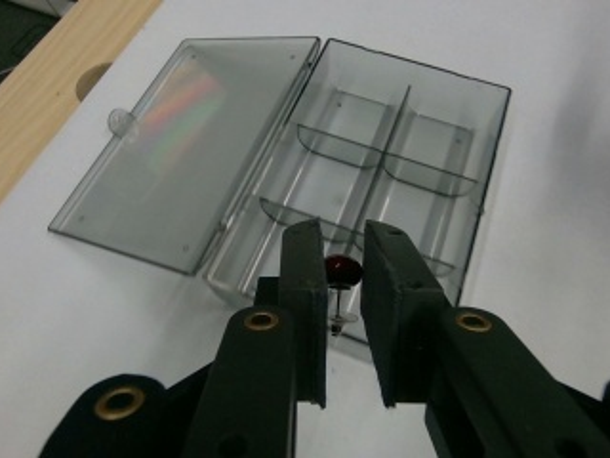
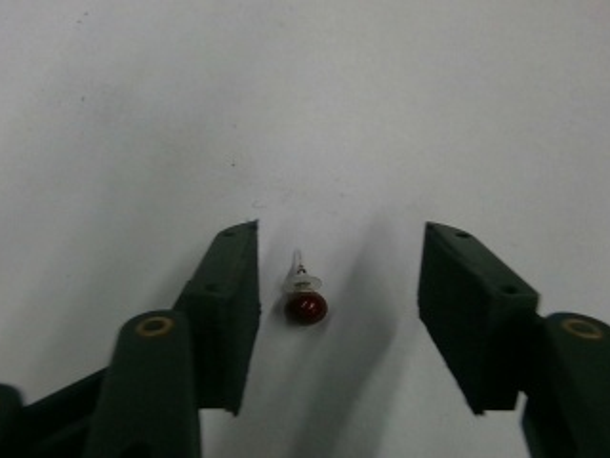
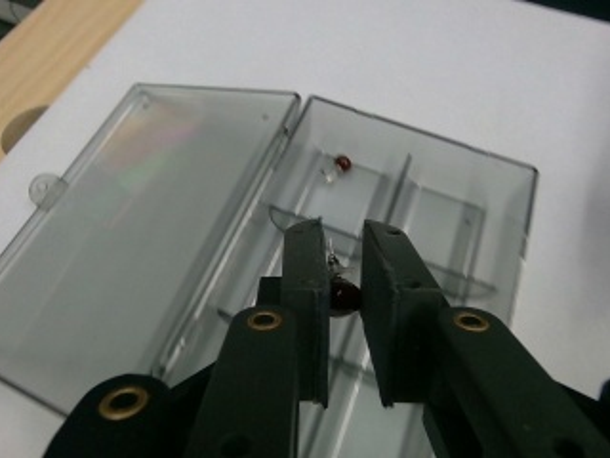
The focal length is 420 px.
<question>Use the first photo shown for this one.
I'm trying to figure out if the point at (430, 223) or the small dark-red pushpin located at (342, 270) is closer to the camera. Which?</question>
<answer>Pretty sure it's the small dark-red pushpin located at (342, 270).</answer>
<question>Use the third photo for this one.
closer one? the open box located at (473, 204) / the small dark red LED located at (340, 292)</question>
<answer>Looks like the small dark red LED.</answer>
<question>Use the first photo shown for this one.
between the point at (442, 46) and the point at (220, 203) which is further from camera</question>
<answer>The point at (442, 46) is farther.</answer>
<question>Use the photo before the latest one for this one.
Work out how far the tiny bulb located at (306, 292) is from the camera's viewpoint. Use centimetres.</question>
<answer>11.4 cm.</answer>
